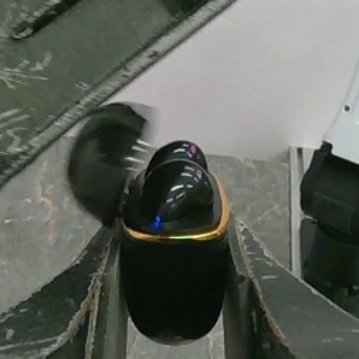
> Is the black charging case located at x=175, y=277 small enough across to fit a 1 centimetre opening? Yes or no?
No.
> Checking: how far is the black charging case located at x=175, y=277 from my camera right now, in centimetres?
Approximately 11.5 centimetres.
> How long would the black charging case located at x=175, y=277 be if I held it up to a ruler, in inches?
Approximately 1.8 inches.
